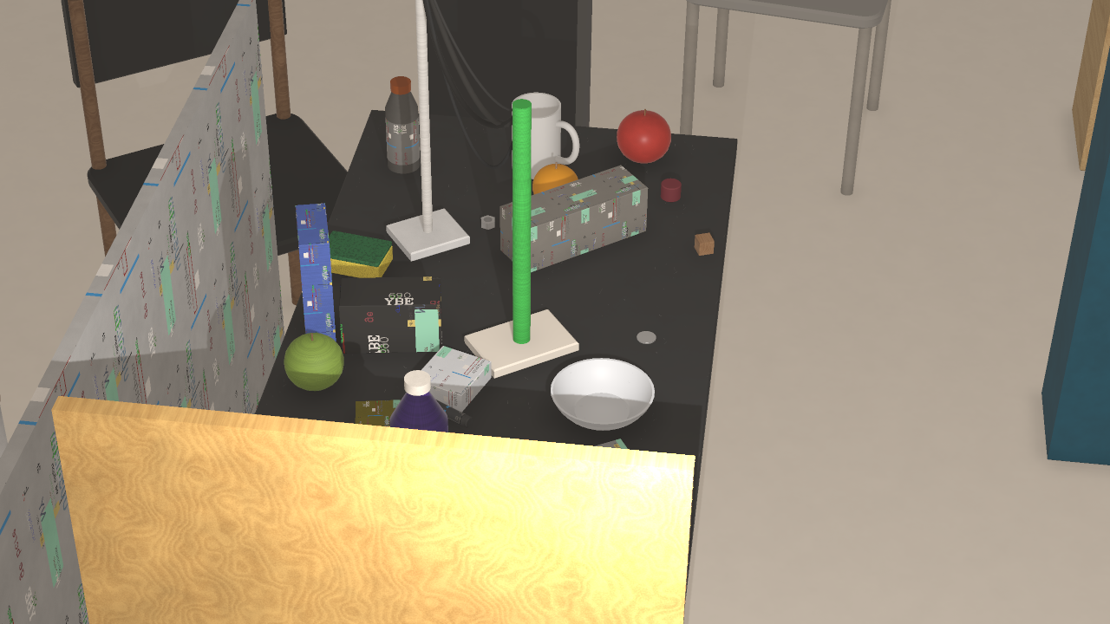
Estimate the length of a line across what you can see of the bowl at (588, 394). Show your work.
Real size ≈ 13.0 cm
Edges: (551, 394), (654, 394)
Size in pixels = 654 - 551 = 103 px
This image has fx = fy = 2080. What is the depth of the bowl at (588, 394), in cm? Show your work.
Depth = focal length · real size / size in pixels = 2080 · 13.0 / 103 = 262.5 cm
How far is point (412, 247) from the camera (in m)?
2.886
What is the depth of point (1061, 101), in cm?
506.0
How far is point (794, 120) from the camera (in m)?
4.977
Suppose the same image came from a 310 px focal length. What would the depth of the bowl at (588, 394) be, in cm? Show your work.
Depth = focal length · real size / size in pixels = 310 · 13.0 / 103 = 39.1 cm
